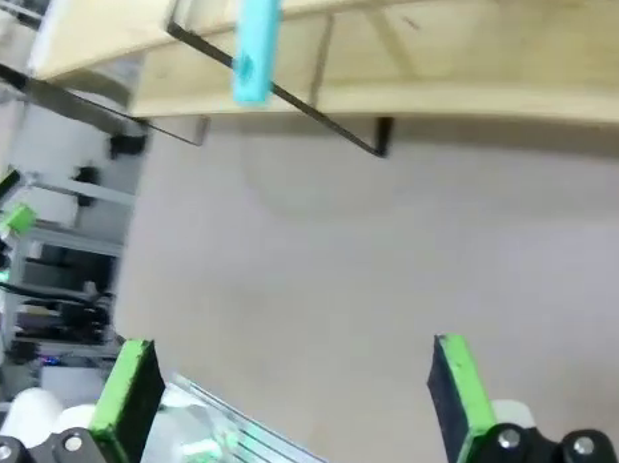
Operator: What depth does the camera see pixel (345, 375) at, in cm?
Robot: Around 63.0 cm.
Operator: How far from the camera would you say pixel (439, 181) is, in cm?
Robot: About 59.2 cm from the camera.
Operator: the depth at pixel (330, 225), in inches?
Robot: About 27.0 in.
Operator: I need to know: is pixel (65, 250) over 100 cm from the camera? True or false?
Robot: True.
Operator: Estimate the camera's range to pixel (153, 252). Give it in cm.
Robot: Roughly 94.3 cm from the viewpoint.
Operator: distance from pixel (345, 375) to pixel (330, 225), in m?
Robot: Best guess: 0.212 m.
